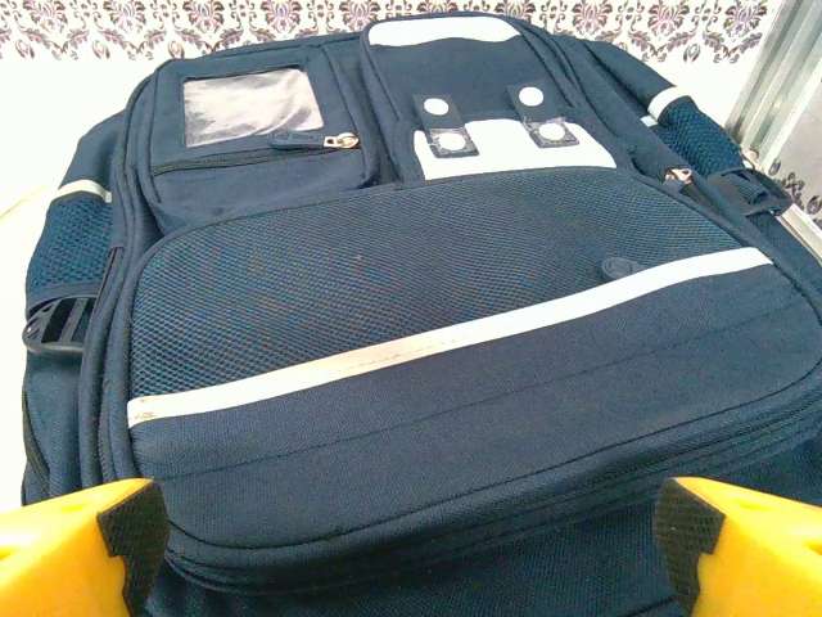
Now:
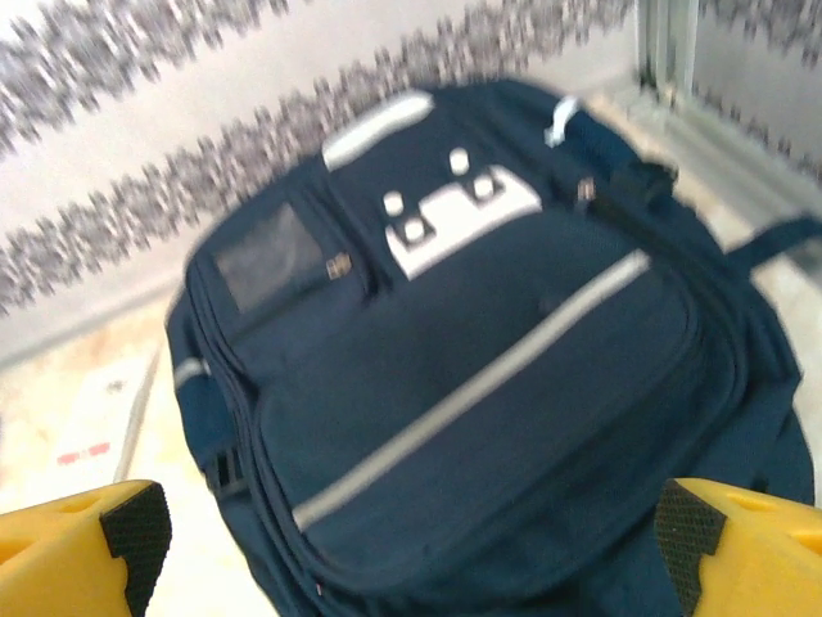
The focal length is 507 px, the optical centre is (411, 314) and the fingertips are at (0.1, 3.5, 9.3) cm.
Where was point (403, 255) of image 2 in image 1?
[429, 160]
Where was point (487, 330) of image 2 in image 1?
[521, 266]
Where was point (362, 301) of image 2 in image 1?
[355, 187]
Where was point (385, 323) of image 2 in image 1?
[379, 215]
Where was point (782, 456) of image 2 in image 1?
out of view
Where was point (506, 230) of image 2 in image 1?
[576, 174]
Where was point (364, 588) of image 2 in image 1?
[192, 554]
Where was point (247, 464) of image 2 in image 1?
[98, 315]
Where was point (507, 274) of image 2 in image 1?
[568, 215]
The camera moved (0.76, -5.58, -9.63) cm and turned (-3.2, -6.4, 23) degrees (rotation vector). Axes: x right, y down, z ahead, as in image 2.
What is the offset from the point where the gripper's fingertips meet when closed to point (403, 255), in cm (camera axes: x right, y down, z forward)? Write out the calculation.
Match in image 1: (429, 160)
Lens distortion: small
Without the rotation = (429, 160) rotated by (3.2, 6.4, -23) degrees = (416, 123)
Parallax in y = 123 - 255 = -132 px
Pixels from centre = 123 - 314 = -191 px
Depth = (focal length * move down - pixels from centre * move ahead) / parallax = (507 * (-5.58) - (-191) * (-9.63)) / (-132) = (-2829.06 - 1839.33) / (-132) = -4668.39 / (-132) = 35.4 cm
Right of the camera = (x - centre x) * depth / focal length = (403 - 411) * 35.4 / 507 = -0.6 cm
Down from the camera = (y - centre y) * depth / focal length = (255 - 314) * 35.4 / 507 = -4.1 cm
From the fingertips = (right, down, depth) - fingertips = (-0.6, -4.1, 35.4) - (0.1, 3.5, 9.3) = (-0.7, -7.6, 26.1) cm
Is that point where the fingertips would close? no
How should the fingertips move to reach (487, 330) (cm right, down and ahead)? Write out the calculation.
Match in image 1: (521, 266)
Lens distortion: small
Without the rotation = (521, 266) rotated by (3.2, 6.4, -23) degrees = (547, 184)
Parallax in y = 184 - 330 = -146 px
Pixels from centre = 184 - 314 = -130 px
Depth = (focal length * move down - pixels from centre * move ahead) / parallax = (507 * (-5.58) - (-130) * (-9.63)) / (-146) = (-2829.06 - 1251.9) / (-146) = -4080.96 / (-146) = 28.0 cm
Right of the camera = (x - centre x) * depth / focal length = (487 - 411) * 28.0 / 507 = 4.2 cm
Down from the camera = (y - centre y) * depth / focal length = (330 - 314) * 28.0 / 507 = 0.9 cm
From the fingertips = (right, down, depth) - fingertips = (4.2, 0.9, 28.0) - (0.1, 3.5, 9.3) = (4.1, -2.6, 18.7) cm
Is that point where the fingertips would close? no
